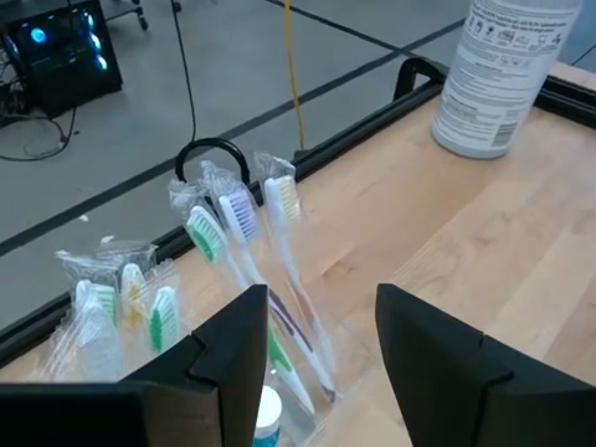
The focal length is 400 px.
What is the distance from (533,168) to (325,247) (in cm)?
30.3

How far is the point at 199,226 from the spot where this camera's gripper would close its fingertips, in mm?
116

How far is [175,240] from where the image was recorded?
1.285 ft

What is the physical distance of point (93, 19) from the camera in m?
2.00

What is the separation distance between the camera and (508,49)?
42.5 cm

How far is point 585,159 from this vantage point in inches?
20.96

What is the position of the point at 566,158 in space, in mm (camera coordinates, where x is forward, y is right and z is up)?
(533, 349, 85)

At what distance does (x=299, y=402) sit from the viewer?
0.30 meters

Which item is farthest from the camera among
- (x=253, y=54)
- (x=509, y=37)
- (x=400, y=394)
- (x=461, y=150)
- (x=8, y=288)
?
(x=253, y=54)

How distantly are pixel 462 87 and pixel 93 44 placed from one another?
2156mm

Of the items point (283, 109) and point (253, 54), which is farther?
point (253, 54)

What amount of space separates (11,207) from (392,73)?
2117mm

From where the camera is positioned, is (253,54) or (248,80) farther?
(253,54)

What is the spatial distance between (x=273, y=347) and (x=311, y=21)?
3.15m

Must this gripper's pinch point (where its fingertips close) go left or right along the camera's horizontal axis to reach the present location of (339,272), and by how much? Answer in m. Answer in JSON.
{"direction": "right", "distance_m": 0.034}

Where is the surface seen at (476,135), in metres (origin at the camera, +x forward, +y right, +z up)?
(0.501, 0.218, 0.107)

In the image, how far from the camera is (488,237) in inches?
16.96

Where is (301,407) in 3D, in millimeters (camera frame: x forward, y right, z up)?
(300, 2, -138)

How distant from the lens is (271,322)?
0.25 m

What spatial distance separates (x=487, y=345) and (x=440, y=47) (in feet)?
9.95

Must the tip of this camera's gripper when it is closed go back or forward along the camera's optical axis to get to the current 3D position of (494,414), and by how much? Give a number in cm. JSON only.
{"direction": "back", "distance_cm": 5.3}

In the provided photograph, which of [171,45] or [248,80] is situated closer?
[248,80]

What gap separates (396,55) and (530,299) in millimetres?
2556

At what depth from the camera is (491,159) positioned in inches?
20.67

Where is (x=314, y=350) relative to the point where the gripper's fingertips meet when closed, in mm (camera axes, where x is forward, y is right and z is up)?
(160, 5, -65)

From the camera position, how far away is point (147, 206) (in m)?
1.62

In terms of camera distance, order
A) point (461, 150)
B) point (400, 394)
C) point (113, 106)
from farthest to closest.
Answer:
point (113, 106)
point (461, 150)
point (400, 394)
